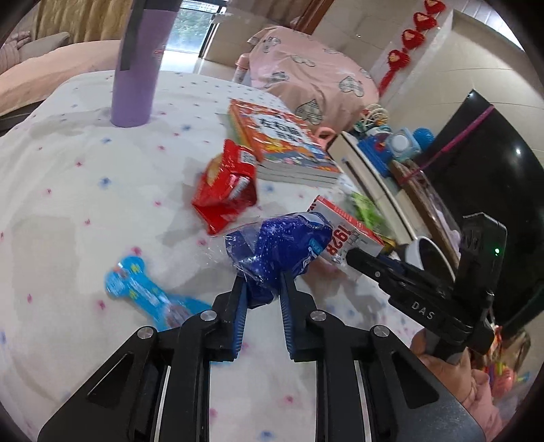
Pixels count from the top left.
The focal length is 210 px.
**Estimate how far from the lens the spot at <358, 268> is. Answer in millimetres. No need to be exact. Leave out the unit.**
174

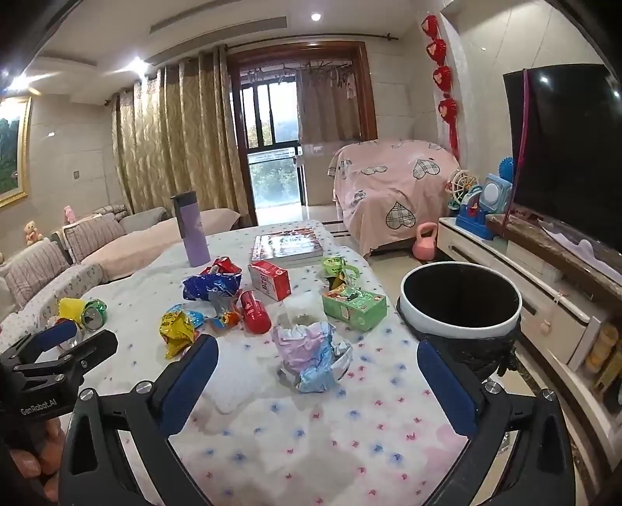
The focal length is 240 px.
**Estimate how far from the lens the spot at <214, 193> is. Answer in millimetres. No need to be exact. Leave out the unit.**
2212

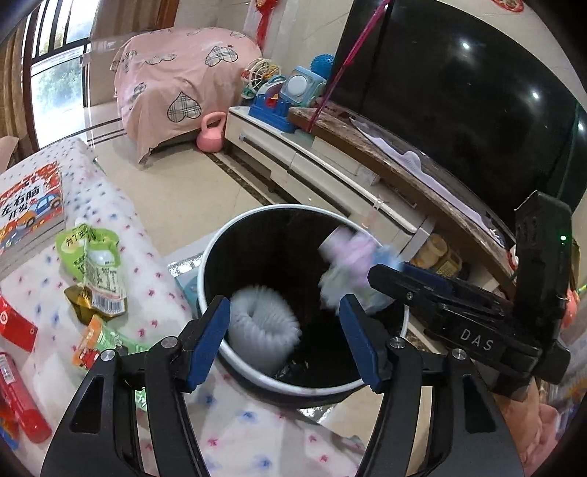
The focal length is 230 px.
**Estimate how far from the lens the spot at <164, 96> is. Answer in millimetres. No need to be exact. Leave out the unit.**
903

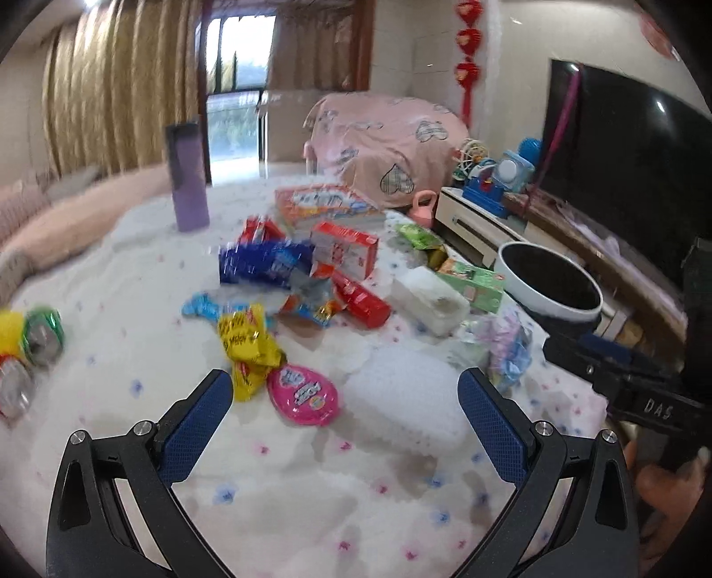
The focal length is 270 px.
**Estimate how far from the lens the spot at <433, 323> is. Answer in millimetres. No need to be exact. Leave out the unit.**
262

